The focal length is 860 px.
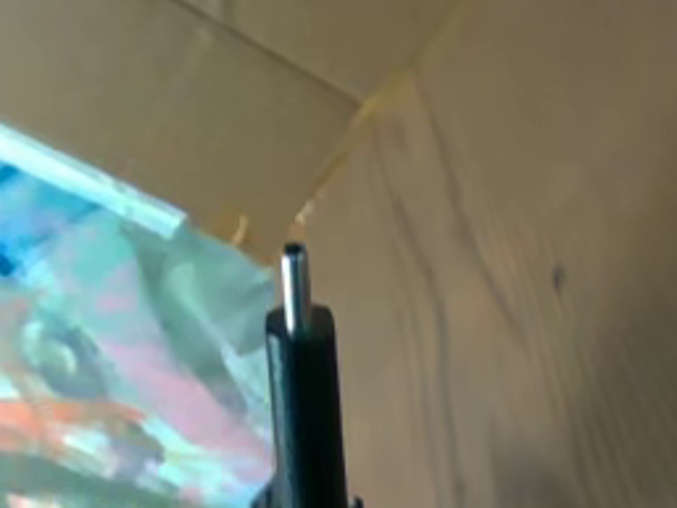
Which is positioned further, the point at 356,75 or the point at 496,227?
the point at 356,75

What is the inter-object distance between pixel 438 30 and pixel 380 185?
0.530 ft

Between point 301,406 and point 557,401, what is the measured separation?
350mm

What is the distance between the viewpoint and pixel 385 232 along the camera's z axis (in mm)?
691

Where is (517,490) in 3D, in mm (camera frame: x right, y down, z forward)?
(85, 113, 406)

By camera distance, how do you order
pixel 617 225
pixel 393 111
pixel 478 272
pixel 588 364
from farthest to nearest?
pixel 393 111 → pixel 478 272 → pixel 617 225 → pixel 588 364

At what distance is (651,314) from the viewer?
15.10 inches

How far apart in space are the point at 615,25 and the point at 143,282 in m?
0.61

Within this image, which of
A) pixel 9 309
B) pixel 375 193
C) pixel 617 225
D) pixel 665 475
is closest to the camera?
pixel 665 475

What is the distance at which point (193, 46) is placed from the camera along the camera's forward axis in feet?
2.65

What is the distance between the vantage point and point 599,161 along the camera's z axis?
1.558ft

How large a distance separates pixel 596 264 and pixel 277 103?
18.74 inches

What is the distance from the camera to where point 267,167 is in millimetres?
884

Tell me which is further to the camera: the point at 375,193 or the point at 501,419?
the point at 375,193

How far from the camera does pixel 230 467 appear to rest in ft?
3.66

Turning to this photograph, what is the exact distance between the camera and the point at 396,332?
592 mm

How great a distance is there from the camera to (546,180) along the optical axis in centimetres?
51.3

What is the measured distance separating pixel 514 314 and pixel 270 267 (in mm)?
507

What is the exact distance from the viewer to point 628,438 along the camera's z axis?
1.186 feet

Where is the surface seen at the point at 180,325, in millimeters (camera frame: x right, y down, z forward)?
(-187, 84, 998)

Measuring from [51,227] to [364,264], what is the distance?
1.342ft

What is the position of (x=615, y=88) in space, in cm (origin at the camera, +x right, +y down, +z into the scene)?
(15.5, -9.3, 49.2)

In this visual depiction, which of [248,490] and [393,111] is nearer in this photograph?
[393,111]
